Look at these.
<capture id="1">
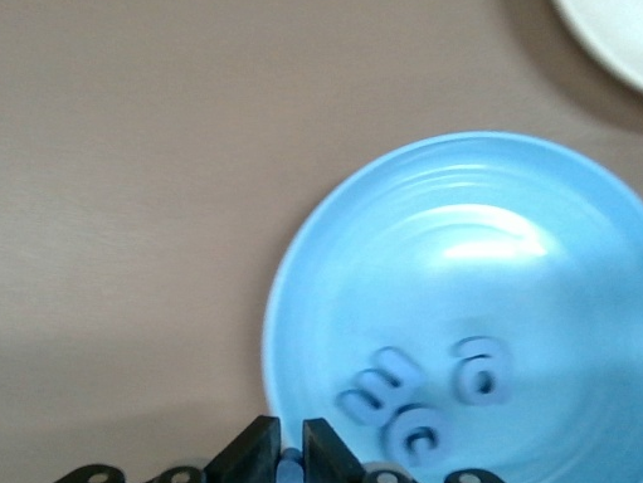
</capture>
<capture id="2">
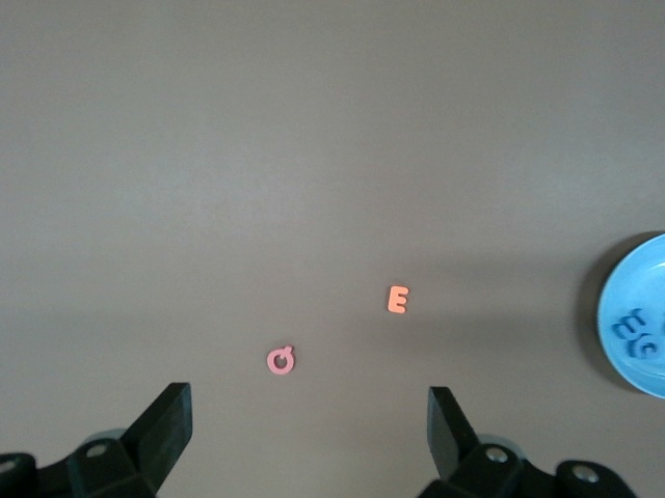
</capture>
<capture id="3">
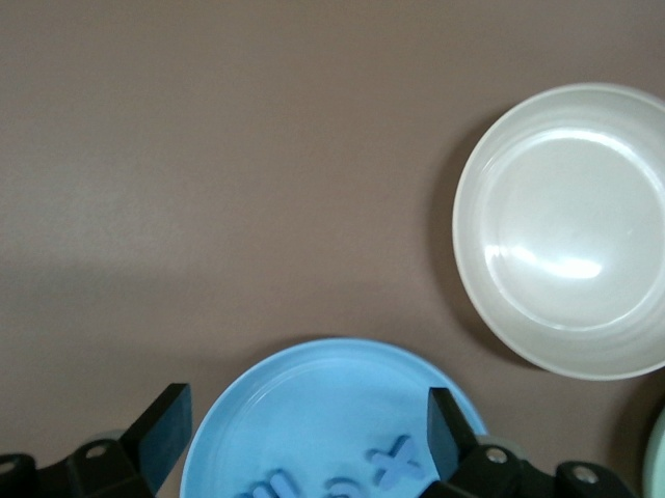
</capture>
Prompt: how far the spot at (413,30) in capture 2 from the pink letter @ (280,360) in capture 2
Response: 42.4 cm

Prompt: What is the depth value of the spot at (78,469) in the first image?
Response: 10.2 cm

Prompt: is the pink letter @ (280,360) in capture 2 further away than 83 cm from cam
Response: no

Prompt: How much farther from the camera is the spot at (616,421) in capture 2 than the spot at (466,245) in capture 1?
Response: 24.8 cm

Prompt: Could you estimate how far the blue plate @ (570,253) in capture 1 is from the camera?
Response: 23.6 cm

